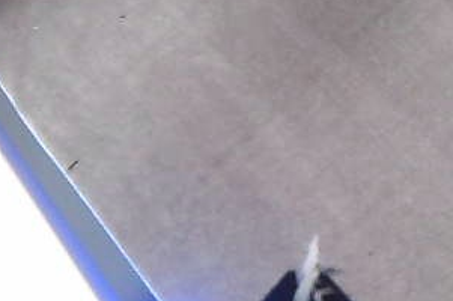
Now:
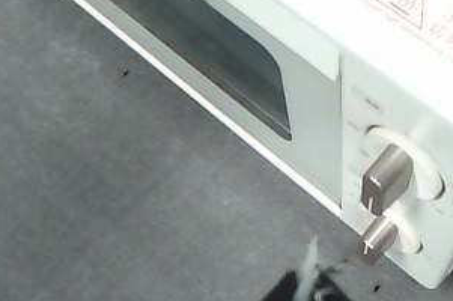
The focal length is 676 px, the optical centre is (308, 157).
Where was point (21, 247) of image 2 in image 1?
[258, 73]
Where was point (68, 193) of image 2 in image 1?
[299, 20]
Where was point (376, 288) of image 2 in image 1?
out of view
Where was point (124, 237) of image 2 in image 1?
[355, 63]
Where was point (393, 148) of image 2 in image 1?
out of view
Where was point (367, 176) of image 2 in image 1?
out of view
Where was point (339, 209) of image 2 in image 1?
out of view
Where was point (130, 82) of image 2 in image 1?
out of view
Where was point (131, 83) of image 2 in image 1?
out of view
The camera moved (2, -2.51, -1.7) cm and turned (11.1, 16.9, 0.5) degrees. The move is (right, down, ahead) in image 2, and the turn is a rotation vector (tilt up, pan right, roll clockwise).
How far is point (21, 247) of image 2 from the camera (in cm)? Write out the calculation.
Same point in image 1: (258, 73)
Lens distortion: small
Without the rotation = (258, 73) rotated by (-11.1, -16.9, -0.5) degrees = (47, 206)
Disparity in y = 206 - 247 = -41 px
Pixels from centre = 206 - 157 = 49 px
Depth = (focal length · move down - pixels from centre · move ahead) / disparity = (676 · (-2.51) - 49 · (-1.7)) / (-41) = (-1696.76 - (-83.3)) / (-41) = -1613.46 / (-41) = 39.4 cm
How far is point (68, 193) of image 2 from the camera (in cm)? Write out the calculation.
Same point in image 1: (299, 20)
Lens distortion: small
Without the rotation = (299, 20) rotated by (-11.1, -16.9, -0.5) degrees = (94, 151)
Disparity in y = 151 - 193 = -42 px
Pixels from centre = 151 - 157 = -6 px
Depth = (focal length · move down - pixels from centre · move ahead) / disparity = (676 · (-2.51) - (-6) · (-1.7)) / (-42) = (-1696.76 - 10.2) / (-42) = -1706.96 / (-42) = 40.6 cm
